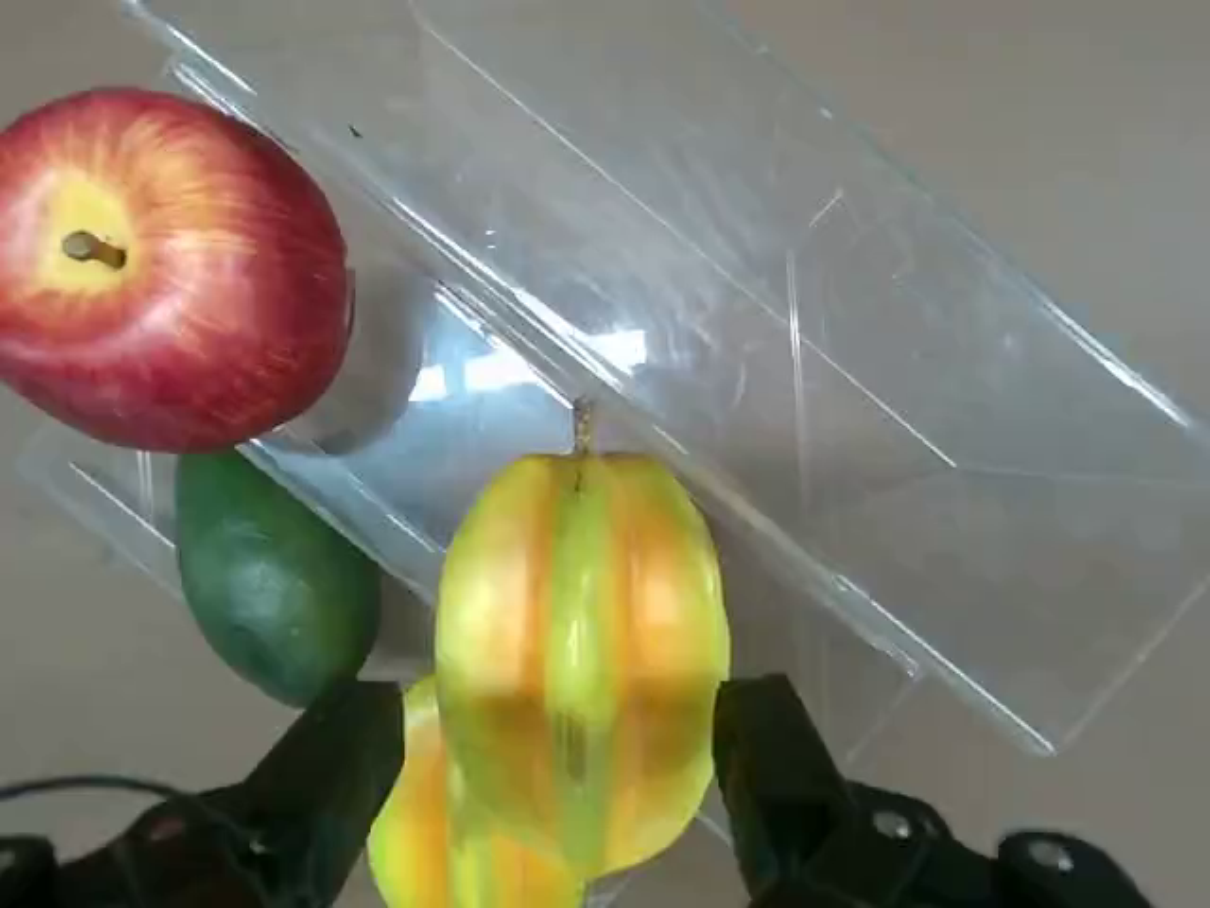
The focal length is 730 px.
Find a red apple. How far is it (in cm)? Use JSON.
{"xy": [174, 282], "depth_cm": 14.3}
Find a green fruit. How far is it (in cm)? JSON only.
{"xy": [284, 600], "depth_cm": 22.3}
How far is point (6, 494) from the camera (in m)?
0.31
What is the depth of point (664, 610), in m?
0.16
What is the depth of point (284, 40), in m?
0.29
